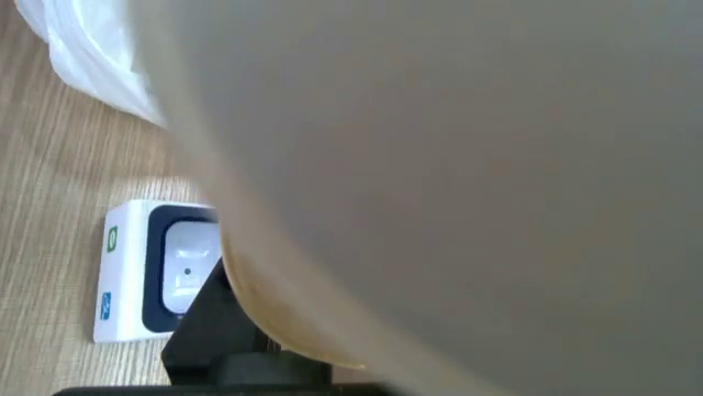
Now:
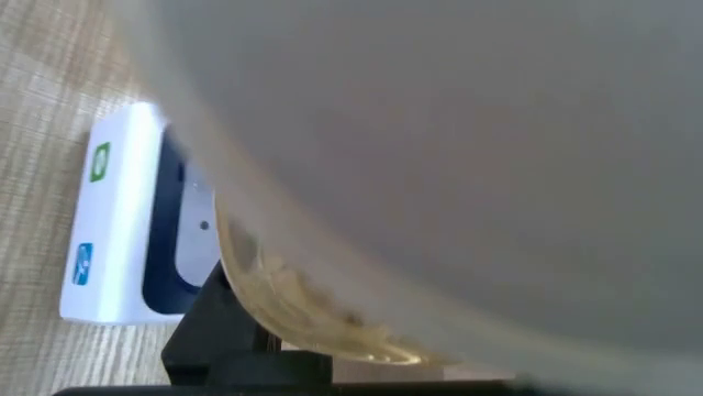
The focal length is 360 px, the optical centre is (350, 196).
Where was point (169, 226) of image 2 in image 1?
[157, 276]
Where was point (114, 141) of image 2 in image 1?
[120, 225]
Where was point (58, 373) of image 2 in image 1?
[95, 380]
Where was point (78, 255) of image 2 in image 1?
[102, 301]
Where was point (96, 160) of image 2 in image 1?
[109, 237]
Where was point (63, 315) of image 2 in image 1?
[96, 340]
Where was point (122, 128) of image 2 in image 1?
[124, 216]
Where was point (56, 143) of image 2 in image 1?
[84, 228]
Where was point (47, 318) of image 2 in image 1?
[86, 344]
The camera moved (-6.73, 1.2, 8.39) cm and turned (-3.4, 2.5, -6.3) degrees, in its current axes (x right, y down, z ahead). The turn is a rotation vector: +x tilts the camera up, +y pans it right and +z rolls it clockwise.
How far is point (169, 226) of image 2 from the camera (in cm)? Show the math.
Same point in image 1: (157, 276)
Lens distortion: small
With the camera's turn undone = (157, 276) rotated by (3.4, -2.5, 6.3) degrees = (132, 233)
Parallax in x = 132 − 169 = -37 px
Pixels from centre = 132 − 350 = -218 px
Depth = (focal length × move right − pixels from centre × move ahead) / parallax = (360 × (-6.73) − (-218) × 8.39) / (-37) = (-2422.8 − (-1829.02)) / (-37) = -593.78 / (-37) = 16.0 cm
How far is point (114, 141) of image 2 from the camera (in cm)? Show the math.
Same point in image 1: (120, 225)
Lens distortion: small
With the camera's turn undone = (120, 225) rotated by (3.4, -2.5, 6.3) degrees = (97, 177)
Parallax in y = 177 − 141 = 36 px
Pixels from centre = 177 − 196 = -19 px
Depth = (focal length × move down − pixels from centre × move ahead) / parallax = (360 × 1.2 − (-19) × 8.39) / 36 = (432 − (-159.41)) / 36 = 591.41 / 36 = 16.4 cm
